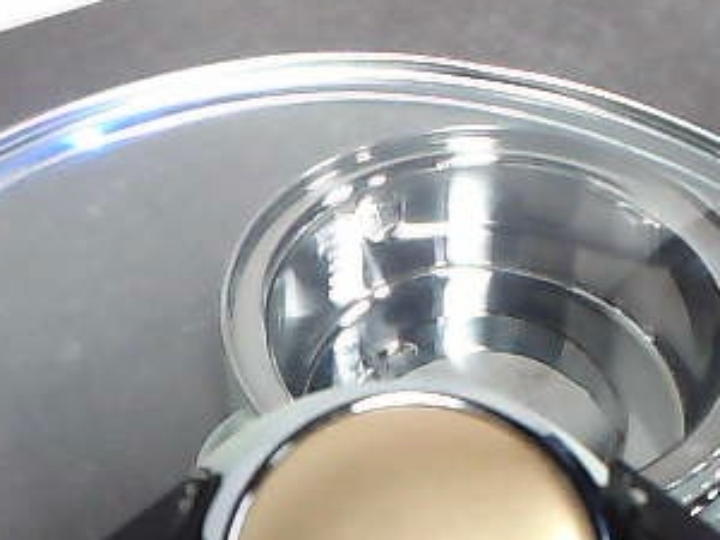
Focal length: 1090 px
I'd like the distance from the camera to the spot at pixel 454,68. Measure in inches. 8.0 in.
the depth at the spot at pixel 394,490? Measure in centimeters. Depth: 10.5 cm.
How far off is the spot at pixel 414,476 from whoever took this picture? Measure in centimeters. About 10.6 cm from the camera.
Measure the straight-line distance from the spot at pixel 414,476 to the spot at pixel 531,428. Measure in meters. Close to 0.013 m.
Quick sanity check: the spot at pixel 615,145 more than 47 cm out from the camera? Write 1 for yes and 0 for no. 0
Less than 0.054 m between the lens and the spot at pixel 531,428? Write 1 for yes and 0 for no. 0
